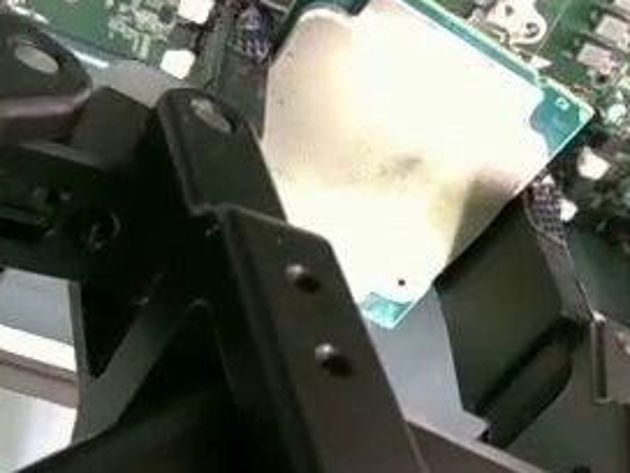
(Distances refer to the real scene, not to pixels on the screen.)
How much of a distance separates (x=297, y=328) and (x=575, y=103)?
0.268 feet

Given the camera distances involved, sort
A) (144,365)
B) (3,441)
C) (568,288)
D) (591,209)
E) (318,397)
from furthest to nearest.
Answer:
(3,441), (591,209), (568,288), (144,365), (318,397)

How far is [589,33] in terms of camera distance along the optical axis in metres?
0.314

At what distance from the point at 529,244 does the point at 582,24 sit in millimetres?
188

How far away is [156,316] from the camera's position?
10.2 centimetres

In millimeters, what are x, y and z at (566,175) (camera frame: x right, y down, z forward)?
(90, -21, 334)

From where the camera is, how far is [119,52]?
32.5 centimetres

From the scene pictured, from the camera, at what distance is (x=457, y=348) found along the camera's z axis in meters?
0.155

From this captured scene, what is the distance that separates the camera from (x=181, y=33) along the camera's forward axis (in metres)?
0.301

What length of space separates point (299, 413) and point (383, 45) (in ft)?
0.258

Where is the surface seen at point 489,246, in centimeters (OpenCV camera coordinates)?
(2.9, 0.2, 15.6)

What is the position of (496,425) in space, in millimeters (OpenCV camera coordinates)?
(27, 29, 137)

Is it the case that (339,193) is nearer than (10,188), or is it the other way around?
(10,188)

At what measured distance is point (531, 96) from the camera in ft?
0.480

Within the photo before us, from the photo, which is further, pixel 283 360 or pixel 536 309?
pixel 536 309

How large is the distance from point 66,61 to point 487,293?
0.250 ft

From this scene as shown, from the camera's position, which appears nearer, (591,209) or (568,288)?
(568,288)

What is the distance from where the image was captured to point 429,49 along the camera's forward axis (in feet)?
0.465

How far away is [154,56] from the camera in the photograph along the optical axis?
1.069ft

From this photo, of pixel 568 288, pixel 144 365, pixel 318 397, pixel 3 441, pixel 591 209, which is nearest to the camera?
pixel 318 397

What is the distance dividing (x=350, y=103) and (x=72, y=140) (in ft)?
0.154

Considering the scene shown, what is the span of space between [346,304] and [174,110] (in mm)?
39

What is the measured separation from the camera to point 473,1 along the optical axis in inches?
12.11
